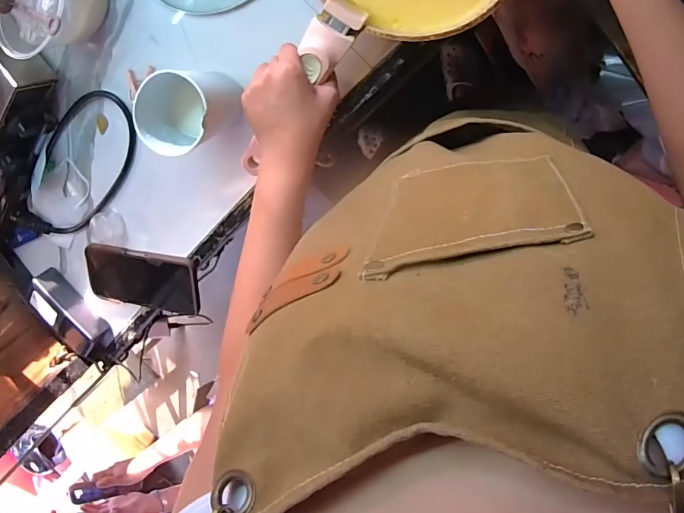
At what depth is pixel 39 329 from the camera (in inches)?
23.65

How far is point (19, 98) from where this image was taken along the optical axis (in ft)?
1.398

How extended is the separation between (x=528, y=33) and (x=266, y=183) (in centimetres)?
60.9

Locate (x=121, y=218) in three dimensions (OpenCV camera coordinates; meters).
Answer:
(-0.285, -0.042, 0.557)

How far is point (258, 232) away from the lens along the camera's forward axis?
0.409m

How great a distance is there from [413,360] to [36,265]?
65.9cm

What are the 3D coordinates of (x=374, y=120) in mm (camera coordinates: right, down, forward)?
(88, -366, 1228)

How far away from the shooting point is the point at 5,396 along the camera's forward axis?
19.52 inches

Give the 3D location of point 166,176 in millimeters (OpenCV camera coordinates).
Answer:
(-205, -89, 514)

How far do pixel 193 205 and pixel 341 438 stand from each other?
400 mm

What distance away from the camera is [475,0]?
374 millimetres

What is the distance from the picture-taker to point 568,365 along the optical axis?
15.6 centimetres

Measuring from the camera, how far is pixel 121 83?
0.482 meters

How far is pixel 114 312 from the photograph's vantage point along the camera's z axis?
24.35 inches

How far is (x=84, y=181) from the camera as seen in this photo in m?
0.542

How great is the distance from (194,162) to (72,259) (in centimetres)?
26.8
